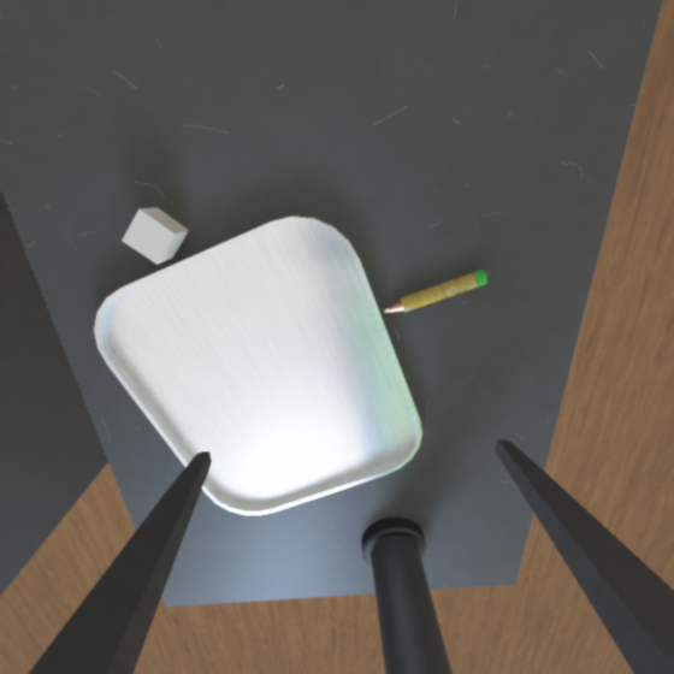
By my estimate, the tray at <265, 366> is 371 mm from the camera.
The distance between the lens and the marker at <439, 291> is 333 mm.
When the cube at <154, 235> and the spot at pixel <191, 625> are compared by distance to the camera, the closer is the cube at <154, 235>.
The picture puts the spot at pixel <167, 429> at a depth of 393 mm.
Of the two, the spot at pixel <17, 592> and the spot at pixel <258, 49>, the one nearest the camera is the spot at pixel <258, 49>.
